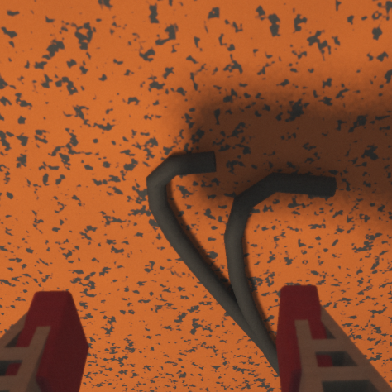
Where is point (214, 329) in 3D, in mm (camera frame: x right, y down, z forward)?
(8, 60, 222)

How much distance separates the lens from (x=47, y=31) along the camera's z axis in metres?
0.14

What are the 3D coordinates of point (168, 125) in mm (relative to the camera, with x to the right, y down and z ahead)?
(-8, -22, 154)

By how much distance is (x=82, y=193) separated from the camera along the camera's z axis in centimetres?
17.3

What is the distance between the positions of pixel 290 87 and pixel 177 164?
42mm

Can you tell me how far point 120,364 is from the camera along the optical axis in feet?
0.80

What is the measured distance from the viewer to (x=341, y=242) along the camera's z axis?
18.4 centimetres

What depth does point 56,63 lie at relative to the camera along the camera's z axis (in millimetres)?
142

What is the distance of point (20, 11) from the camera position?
0.13 m

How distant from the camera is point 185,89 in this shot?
0.477 feet

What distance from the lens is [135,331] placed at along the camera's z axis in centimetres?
22.4

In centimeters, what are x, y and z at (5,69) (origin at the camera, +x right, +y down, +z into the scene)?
(-5.3, -3.6, 14.4)

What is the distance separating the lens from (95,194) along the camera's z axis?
173mm
